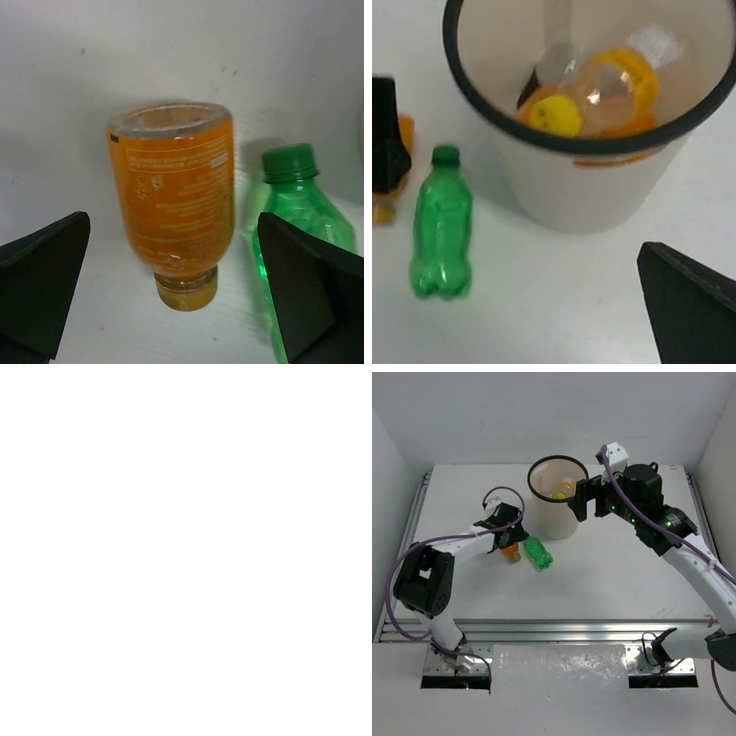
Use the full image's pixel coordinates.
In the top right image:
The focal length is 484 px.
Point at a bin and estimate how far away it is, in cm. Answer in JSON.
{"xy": [590, 194], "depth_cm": 36.1}
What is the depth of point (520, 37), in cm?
42.4
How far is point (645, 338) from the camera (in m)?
0.46
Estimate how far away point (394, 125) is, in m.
0.42
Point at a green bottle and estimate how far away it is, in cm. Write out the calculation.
Location: (441, 237)
Edges: (440, 295), (442, 145)
Apparent size = √((442 − 440)² + (295 − 145)²) = 150 px
Physical size ≈ 15.7 cm
Depth = focal length × physical size ÷ apparent size = 484 × 15.7 ÷ 150 = 50.7 cm
